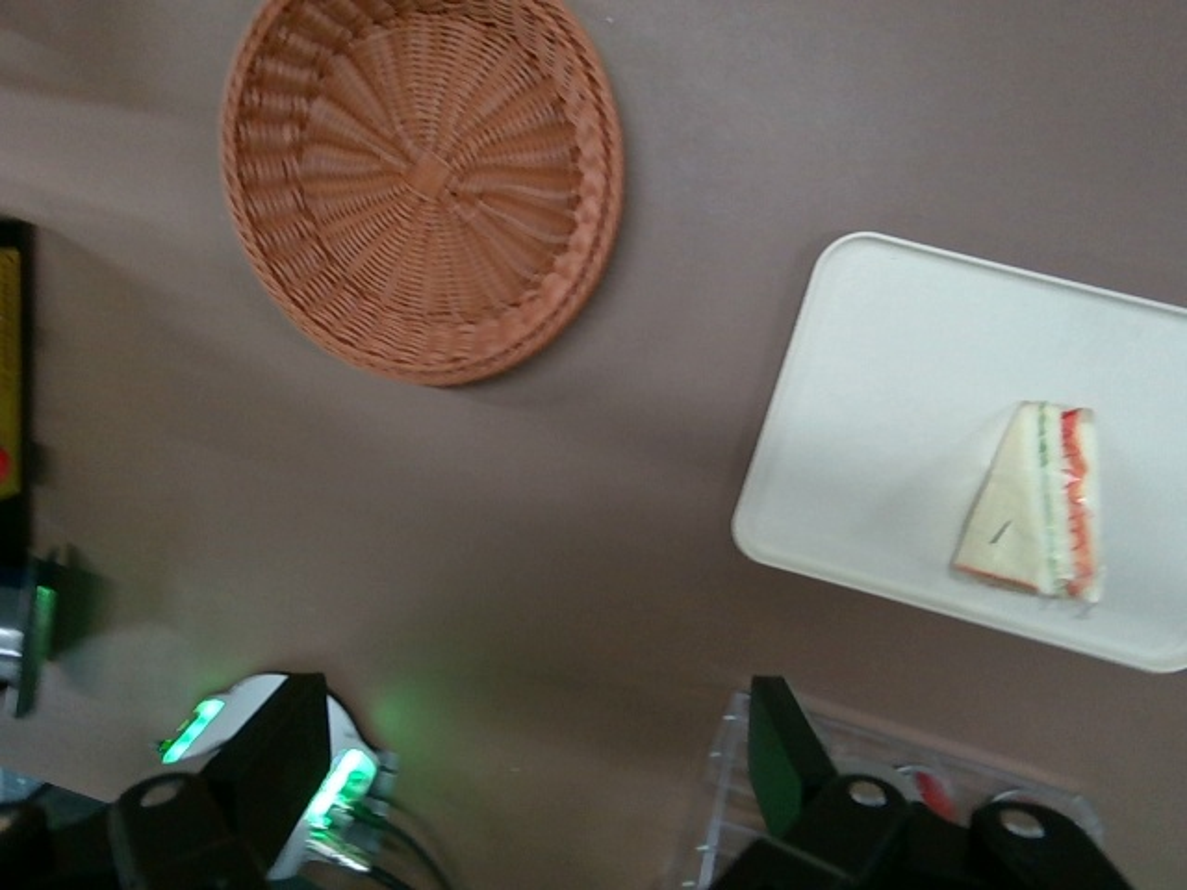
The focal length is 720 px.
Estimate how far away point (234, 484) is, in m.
0.656
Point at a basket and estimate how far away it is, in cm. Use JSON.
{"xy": [425, 182], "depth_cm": 53.4}
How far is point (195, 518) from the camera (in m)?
0.673
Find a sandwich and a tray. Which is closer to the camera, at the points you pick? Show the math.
Sandwich: pixel (1037, 501), depth ≈ 48.1 cm
Tray: pixel (891, 427), depth ≈ 54.5 cm
Comparison: 48.1 < 54.5
Closer to the camera: sandwich
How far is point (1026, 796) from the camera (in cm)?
60.8
